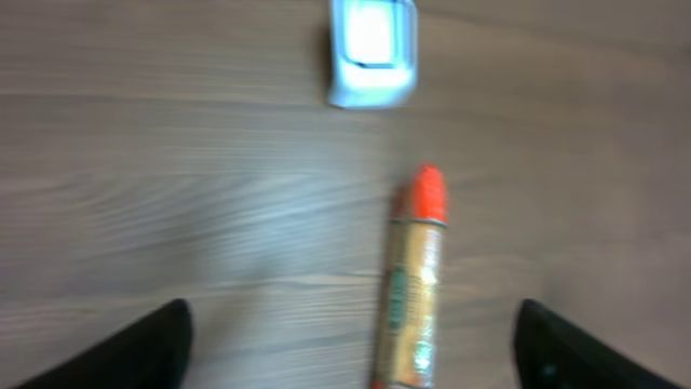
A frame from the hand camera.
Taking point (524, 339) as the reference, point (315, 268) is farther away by 33cm.
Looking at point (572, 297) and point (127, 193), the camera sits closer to point (127, 193).
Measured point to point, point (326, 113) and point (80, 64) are 28cm apart.
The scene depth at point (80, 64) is 38cm.
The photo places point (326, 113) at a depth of 46cm.
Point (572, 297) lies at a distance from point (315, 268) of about 41cm.
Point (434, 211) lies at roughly 41cm from the camera.
